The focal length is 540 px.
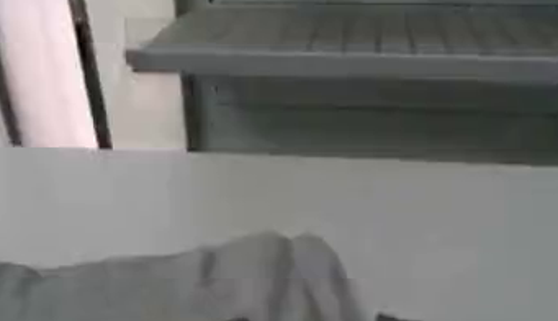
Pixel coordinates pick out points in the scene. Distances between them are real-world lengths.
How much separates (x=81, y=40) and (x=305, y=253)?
67.4 centimetres

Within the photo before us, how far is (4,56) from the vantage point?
5.521 feet

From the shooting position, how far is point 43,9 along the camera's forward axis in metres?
1.598

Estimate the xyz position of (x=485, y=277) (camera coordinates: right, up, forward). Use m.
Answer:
(0.100, -0.056, 0.254)

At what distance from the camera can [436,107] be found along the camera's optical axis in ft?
4.049

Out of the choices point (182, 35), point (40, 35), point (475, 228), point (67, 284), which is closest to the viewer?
point (67, 284)

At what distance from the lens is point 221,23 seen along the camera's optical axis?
3.592 feet

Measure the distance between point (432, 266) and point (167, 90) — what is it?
97.9 centimetres

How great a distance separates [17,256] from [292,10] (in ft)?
3.172

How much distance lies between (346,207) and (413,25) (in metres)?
0.791

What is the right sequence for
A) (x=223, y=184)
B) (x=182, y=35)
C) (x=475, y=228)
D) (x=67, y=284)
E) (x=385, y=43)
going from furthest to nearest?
(x=182, y=35) → (x=385, y=43) → (x=223, y=184) → (x=475, y=228) → (x=67, y=284)

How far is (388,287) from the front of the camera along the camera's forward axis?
250 mm

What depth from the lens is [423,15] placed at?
43.52 inches

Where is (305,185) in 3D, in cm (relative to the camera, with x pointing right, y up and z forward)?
(1.7, -1.7, 34.5)

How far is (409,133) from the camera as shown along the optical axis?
1272 mm

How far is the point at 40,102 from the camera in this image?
1.721 meters

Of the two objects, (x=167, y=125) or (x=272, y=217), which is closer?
(x=272, y=217)

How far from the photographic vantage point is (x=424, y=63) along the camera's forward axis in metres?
0.863

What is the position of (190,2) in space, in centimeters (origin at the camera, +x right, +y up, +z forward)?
(-19.8, 35.3, 128.5)

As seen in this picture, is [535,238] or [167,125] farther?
[167,125]

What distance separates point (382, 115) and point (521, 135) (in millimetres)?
318

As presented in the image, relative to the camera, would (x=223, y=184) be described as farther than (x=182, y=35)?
No

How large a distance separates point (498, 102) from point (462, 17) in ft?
0.750
